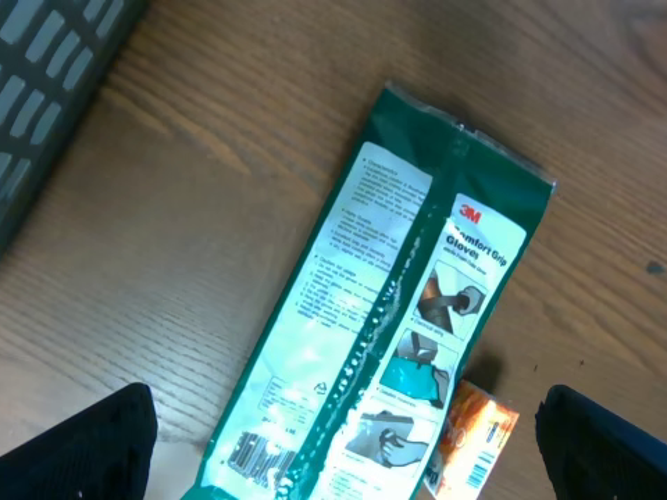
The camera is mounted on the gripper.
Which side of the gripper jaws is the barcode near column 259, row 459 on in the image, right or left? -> left
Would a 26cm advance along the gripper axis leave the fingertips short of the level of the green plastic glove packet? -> no
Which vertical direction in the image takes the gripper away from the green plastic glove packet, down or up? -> up
